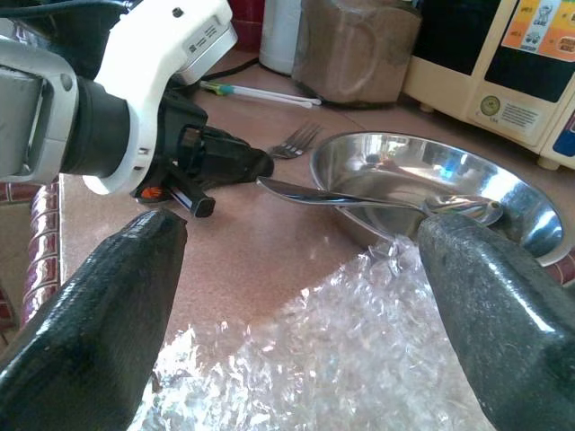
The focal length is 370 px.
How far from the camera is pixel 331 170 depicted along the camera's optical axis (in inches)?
10.54

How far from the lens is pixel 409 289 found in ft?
0.384

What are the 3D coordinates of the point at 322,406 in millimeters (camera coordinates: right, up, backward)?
(10, -56, -101)

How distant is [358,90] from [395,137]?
0.143 metres

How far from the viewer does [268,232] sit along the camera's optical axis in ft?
0.726

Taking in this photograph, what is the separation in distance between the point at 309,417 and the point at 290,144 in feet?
0.864

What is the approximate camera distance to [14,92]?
0.139 metres

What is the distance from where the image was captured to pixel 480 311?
0.069 m

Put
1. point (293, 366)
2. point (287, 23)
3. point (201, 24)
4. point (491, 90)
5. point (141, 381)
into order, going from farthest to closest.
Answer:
point (287, 23)
point (491, 90)
point (201, 24)
point (293, 366)
point (141, 381)

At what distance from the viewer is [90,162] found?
6.79 inches

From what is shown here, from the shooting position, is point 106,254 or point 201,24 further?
point 201,24

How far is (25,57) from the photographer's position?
0.142 metres

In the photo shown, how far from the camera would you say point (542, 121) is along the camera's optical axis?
1.063 ft

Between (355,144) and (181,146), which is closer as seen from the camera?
(181,146)

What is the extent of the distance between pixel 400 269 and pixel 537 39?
315 millimetres

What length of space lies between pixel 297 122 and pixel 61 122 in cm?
26.0

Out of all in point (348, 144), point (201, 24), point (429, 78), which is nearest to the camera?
point (201, 24)

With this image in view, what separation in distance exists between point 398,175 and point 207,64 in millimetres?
170

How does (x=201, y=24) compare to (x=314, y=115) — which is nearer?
(x=201, y=24)

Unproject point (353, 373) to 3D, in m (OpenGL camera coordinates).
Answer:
(0.020, -0.050, -0.108)

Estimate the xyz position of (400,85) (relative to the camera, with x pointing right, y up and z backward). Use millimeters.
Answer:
(138, 152, -435)

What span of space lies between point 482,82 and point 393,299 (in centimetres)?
33.5

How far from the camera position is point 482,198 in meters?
0.252
